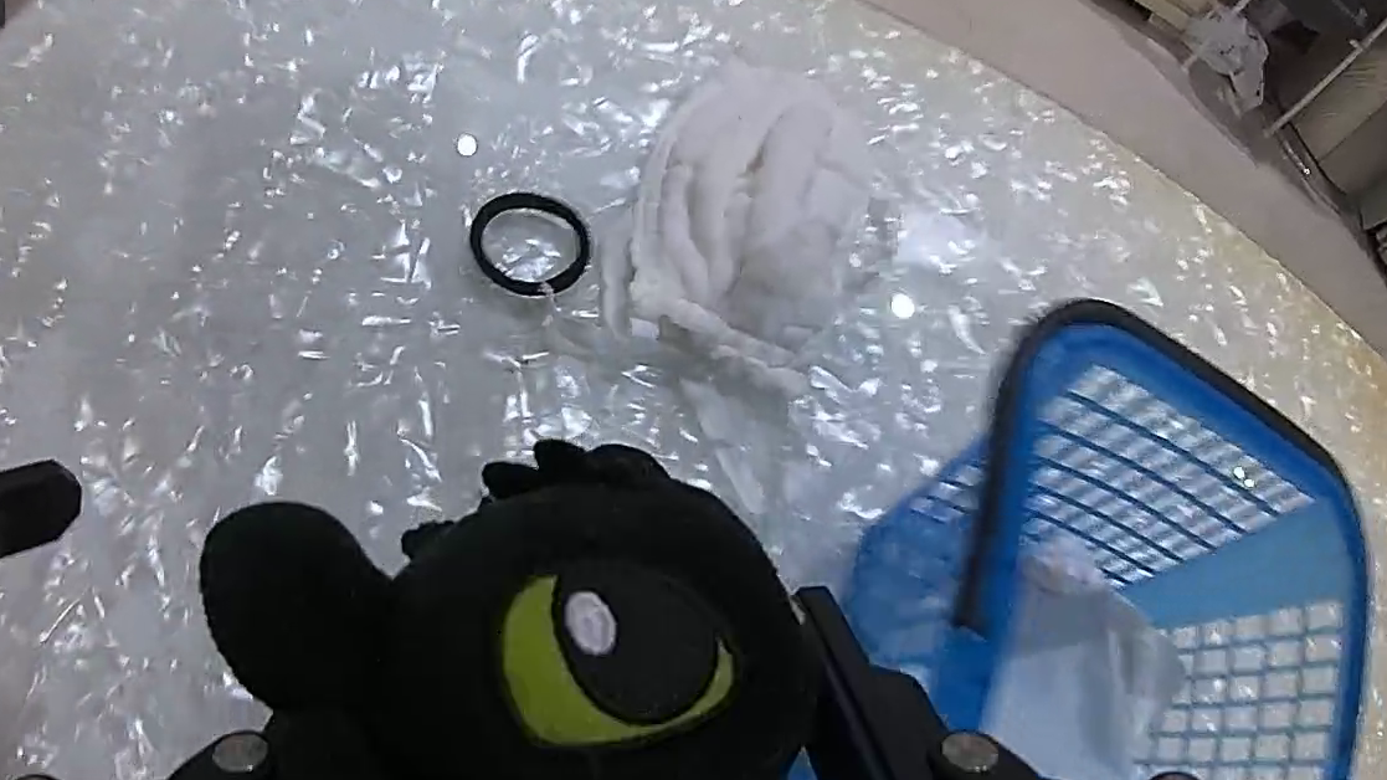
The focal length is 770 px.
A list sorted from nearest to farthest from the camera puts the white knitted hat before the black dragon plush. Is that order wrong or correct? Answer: wrong
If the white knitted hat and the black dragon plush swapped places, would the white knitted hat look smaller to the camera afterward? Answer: no
